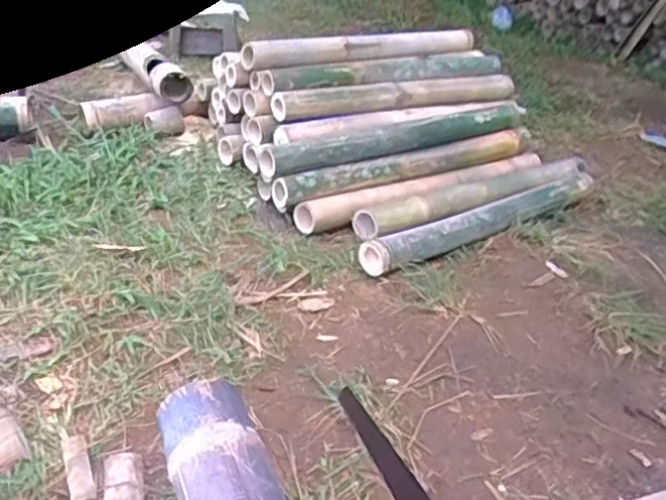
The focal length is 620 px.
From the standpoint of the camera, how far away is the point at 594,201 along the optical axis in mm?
1619

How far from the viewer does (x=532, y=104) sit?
2214mm

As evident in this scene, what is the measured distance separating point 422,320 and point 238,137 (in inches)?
27.87

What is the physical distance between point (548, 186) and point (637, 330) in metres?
0.487

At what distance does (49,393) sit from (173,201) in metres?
0.607

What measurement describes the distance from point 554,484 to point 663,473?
0.504ft

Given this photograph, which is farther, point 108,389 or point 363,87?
point 363,87

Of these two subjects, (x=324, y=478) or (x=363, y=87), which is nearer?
(x=324, y=478)

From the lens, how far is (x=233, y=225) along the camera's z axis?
132.3cm

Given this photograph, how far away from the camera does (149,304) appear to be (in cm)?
105.6

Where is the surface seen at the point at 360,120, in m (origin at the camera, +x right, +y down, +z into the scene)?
(0.064, -0.313, 1.515)

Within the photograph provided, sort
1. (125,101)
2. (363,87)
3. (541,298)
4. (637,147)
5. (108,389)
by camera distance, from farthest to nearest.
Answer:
(637,147), (125,101), (363,87), (541,298), (108,389)

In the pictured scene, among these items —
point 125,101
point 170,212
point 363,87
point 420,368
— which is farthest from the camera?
point 125,101

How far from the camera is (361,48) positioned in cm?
164.2

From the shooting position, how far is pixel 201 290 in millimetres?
1093

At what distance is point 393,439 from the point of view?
893 mm

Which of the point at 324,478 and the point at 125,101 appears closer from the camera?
the point at 324,478

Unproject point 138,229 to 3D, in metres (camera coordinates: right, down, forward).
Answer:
(-0.402, -0.043, 1.258)

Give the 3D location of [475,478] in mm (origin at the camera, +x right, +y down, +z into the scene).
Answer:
(192, 311, 872)

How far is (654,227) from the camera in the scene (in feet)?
5.142

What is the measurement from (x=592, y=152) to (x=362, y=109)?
0.928 metres

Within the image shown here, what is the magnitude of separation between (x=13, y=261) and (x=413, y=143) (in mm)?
875

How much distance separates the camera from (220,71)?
159.1cm
